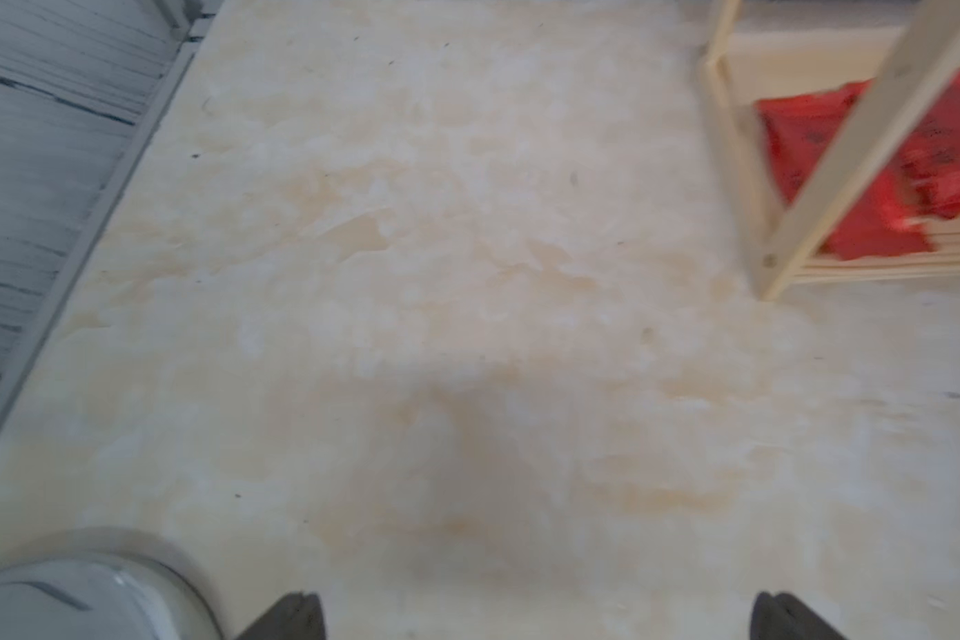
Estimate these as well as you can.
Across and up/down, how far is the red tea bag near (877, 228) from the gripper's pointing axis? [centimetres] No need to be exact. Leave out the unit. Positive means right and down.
[17, -3]

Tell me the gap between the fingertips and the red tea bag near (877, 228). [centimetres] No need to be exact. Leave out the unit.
24

